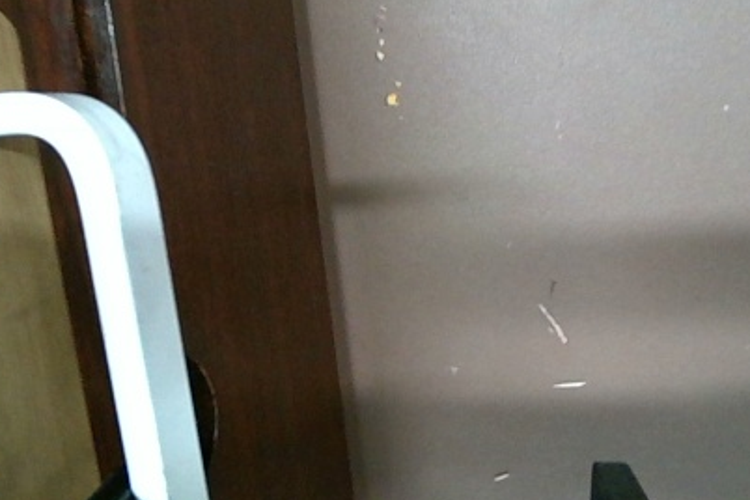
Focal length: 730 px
In gripper coordinates, the offset from the fingertips to the white handle is 4.3 cm to the left, 7.5 cm up and 3.8 cm back.
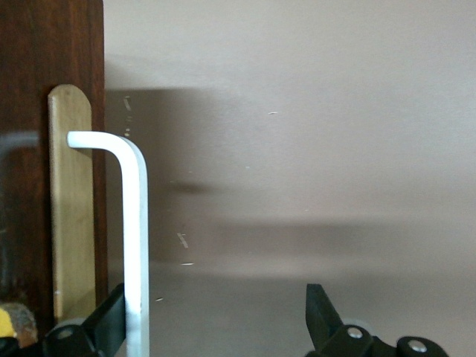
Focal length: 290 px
In gripper coordinates, the offset from the fingertips to the white handle is 3.9 cm to the left, 7.6 cm up and 3.0 cm back.
